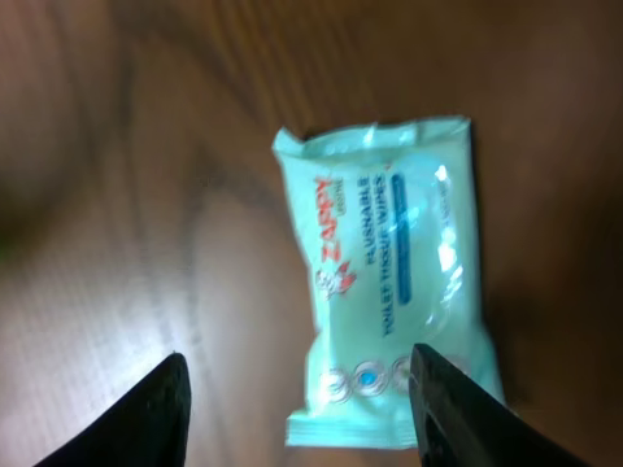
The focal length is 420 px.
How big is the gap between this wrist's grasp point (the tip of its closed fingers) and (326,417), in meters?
0.090

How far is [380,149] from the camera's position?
17.0cm

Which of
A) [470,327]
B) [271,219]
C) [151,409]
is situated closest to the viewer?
[151,409]

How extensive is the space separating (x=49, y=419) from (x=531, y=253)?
232 mm

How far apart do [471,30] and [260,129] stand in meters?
0.103

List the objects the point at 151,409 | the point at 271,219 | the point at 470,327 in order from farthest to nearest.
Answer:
the point at 271,219 > the point at 470,327 > the point at 151,409

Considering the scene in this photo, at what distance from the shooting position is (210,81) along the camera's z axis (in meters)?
0.197

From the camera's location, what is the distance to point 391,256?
0.552ft

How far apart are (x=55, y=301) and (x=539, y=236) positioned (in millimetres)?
222

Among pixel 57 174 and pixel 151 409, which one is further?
pixel 57 174

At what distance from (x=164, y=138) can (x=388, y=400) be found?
153 millimetres

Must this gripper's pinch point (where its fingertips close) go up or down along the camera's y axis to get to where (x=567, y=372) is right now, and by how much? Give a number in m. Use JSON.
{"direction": "down", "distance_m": 0.023}

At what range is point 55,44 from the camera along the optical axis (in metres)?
0.205

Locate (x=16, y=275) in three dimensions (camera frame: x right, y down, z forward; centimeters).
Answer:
(-14.6, 2.1, 19.9)

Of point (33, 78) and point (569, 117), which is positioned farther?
point (33, 78)

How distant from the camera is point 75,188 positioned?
0.654ft

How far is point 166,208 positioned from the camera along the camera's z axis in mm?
195

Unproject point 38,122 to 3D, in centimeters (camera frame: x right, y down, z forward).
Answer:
(-13.7, -5.6, 20.3)

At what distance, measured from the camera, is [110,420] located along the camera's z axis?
0.065m

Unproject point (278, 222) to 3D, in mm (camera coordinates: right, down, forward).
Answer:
(-15, -5, 190)

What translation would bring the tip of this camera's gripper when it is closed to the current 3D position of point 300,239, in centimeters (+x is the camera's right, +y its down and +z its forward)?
(0.0, -3.2, 7.9)

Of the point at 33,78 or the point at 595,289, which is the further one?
the point at 33,78

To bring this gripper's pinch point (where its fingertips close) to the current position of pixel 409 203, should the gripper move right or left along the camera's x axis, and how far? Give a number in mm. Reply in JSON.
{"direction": "right", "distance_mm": 43}

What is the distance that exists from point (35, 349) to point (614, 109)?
0.283m

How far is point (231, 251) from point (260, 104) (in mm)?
69

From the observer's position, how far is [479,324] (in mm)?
173

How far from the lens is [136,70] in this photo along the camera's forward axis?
200 mm
